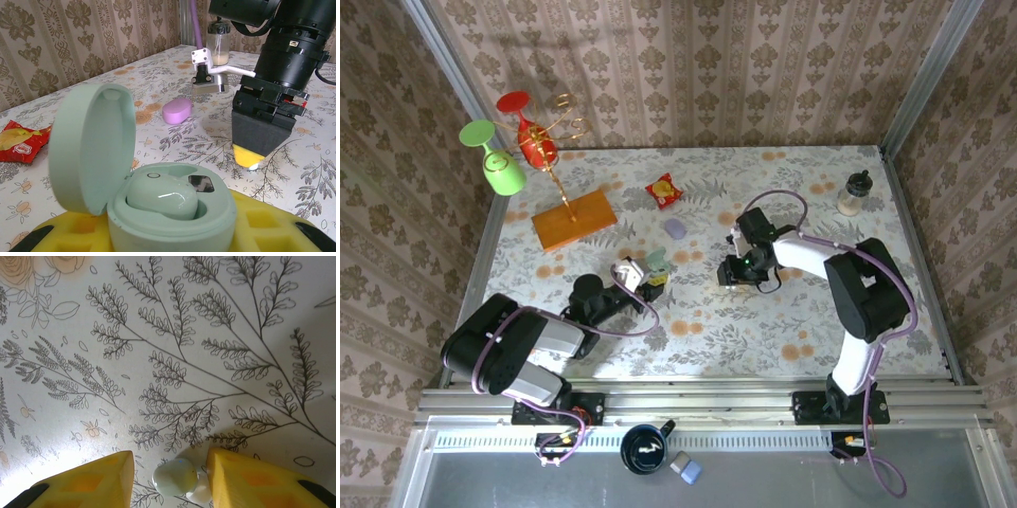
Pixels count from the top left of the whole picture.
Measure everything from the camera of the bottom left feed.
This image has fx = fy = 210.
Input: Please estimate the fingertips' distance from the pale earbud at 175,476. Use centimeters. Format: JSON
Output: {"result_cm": 0.7}
